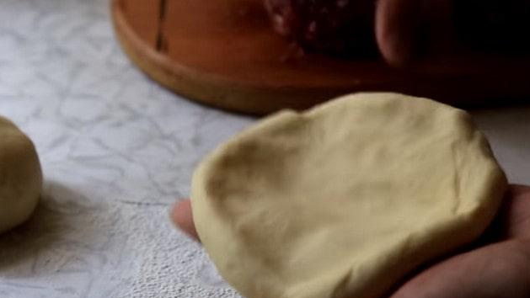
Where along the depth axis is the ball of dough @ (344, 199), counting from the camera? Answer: Around 0.45 meters
